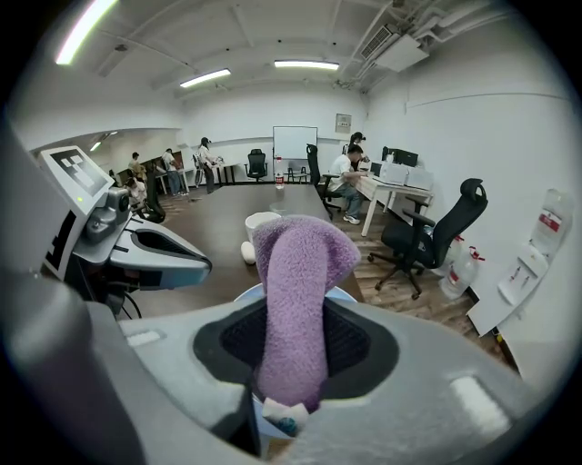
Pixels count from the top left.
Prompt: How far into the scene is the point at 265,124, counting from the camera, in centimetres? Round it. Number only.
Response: 346

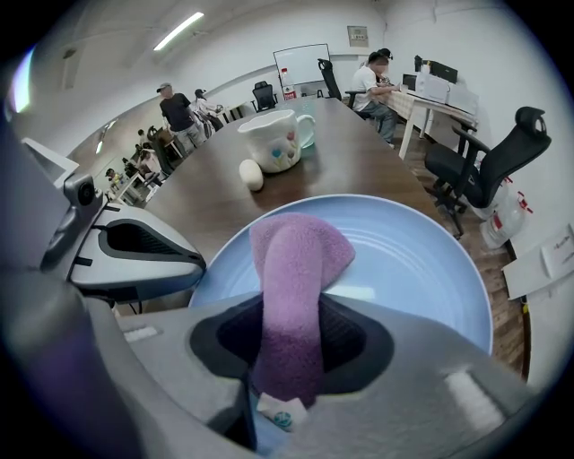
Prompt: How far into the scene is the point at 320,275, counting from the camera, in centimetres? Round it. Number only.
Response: 9

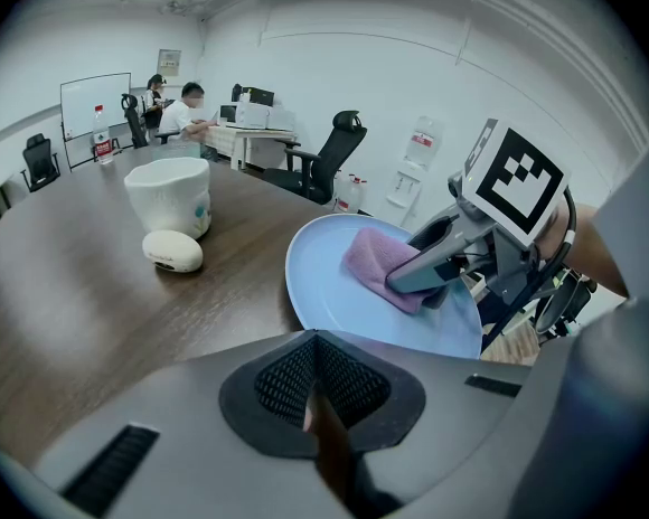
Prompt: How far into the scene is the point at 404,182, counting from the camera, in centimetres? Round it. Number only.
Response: 164

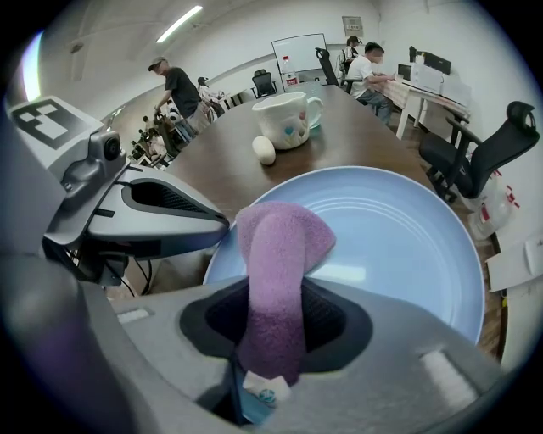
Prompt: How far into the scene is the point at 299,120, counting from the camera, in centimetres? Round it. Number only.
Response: 19

